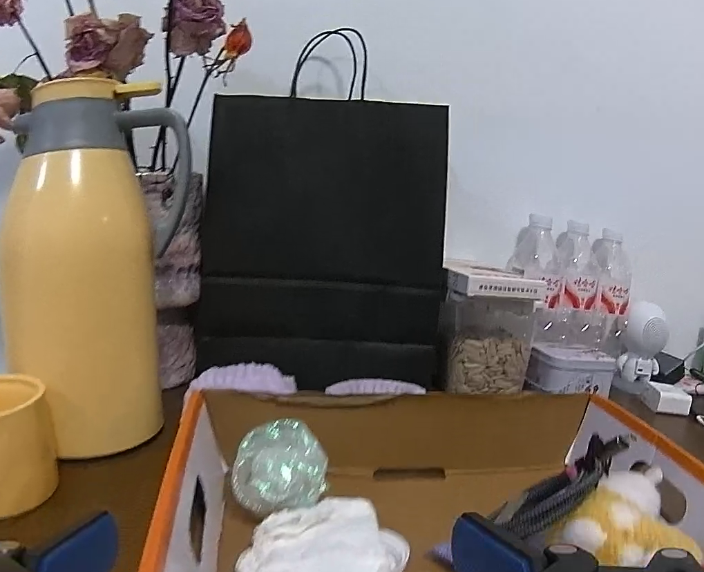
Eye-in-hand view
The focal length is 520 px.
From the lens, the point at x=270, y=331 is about 0.531 meters away.
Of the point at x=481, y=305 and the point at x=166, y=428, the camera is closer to the point at x=166, y=428.
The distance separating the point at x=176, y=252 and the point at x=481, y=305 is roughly 0.320 meters.
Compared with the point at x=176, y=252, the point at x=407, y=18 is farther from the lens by 0.107 meters.
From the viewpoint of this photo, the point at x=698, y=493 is 0.257 meters away.
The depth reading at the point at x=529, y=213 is 0.668 meters.
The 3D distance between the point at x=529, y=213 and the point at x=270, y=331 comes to 0.385 meters.
